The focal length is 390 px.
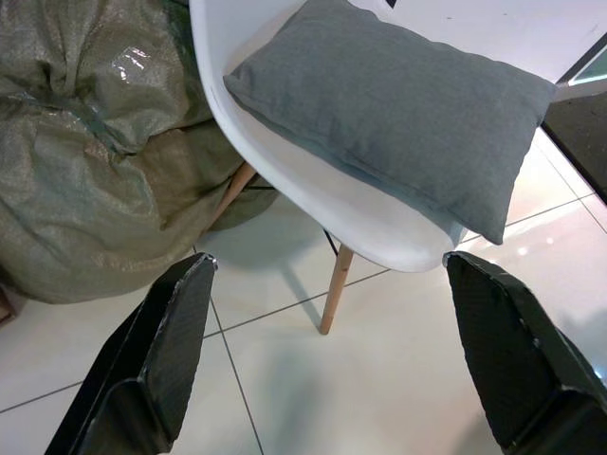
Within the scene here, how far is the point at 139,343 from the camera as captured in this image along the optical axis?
73mm

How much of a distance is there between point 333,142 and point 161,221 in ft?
0.96

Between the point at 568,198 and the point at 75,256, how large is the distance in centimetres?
140.8

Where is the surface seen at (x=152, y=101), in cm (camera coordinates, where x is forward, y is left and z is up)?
(49.9, 20.1, 16.3)

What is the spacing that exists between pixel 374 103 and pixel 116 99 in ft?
1.07

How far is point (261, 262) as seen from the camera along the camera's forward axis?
928mm

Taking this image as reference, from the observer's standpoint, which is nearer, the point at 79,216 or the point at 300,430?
the point at 79,216

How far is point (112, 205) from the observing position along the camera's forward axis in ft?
1.81

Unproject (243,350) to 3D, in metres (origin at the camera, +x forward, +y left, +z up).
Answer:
(0.827, 0.137, -0.263)

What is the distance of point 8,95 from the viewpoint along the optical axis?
44.6cm

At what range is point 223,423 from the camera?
2.500ft

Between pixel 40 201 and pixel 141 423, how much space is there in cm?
59.9

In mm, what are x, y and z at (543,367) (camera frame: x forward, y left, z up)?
(70, -43, -26)

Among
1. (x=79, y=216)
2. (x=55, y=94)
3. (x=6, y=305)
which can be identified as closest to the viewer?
(x=55, y=94)

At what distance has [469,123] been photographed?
19.21 inches

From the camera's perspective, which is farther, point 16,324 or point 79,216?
point 16,324

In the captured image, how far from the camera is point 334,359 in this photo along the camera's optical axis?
2.805ft

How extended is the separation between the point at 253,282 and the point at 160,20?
0.58 m

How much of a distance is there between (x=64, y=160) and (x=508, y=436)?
60.4cm

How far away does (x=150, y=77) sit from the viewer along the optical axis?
48.0 centimetres

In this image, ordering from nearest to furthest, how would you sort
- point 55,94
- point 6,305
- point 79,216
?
point 55,94 < point 79,216 < point 6,305

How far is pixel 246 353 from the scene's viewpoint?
0.83 meters

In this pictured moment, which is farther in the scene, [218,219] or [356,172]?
[218,219]
